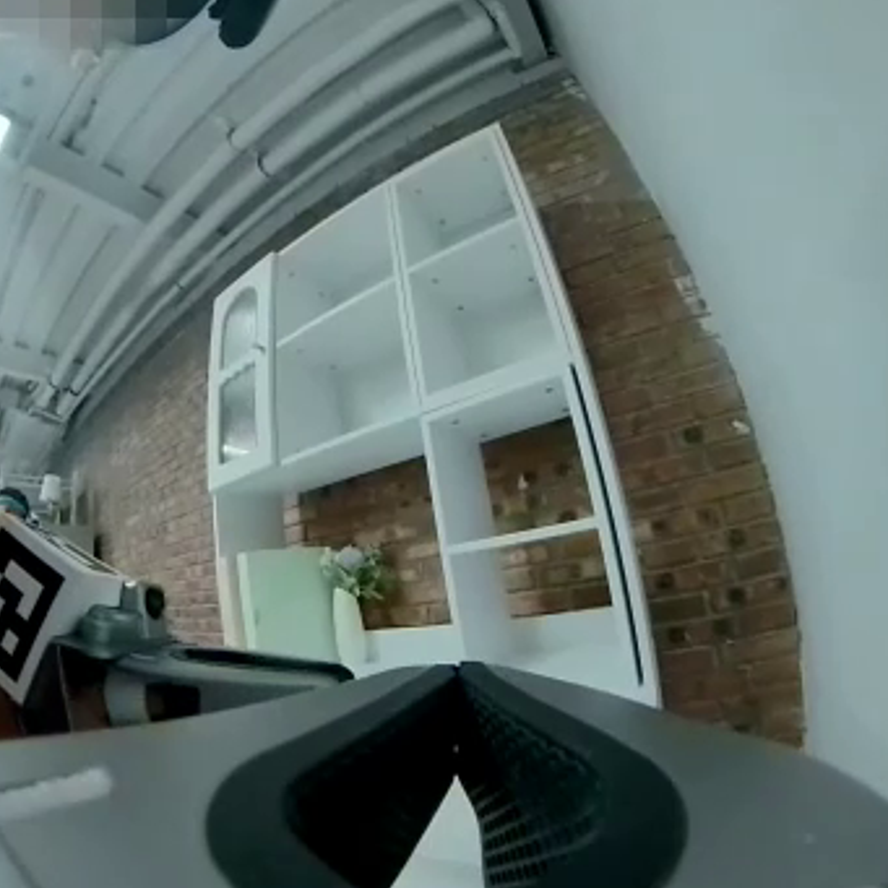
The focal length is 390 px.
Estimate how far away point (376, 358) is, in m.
1.090
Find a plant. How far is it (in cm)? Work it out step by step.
Position in the image: (355, 571)
Edge pixels: (326, 572), (391, 572)
Size in the image = 391 - 326 = 65 px
Physical size ≈ 17.0 cm
Distance = focal length · physical size / size in the image = 390 · 17.0 / 65 = 102.0 cm
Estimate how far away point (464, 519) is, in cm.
74.3
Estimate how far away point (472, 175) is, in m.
0.842
